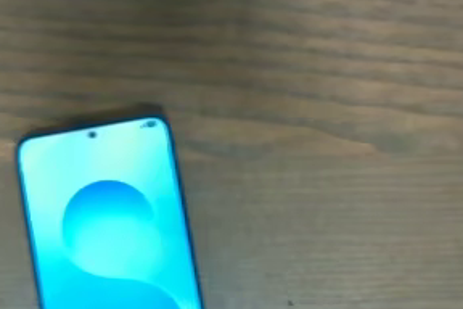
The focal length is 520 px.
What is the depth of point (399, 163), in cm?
26.7
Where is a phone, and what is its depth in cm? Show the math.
Position in the image: (97, 166)
Endpoints: (41, 304), (196, 278)
Span in the image = √((196 - 41)² + (304 - 278)²) = 157 px
Real span ≈ 7.2 cm
Depth = focal length · real span / span in the image = 520 · 7.2 / 157 = 23.8 cm
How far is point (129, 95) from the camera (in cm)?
26.2
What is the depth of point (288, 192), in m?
0.262
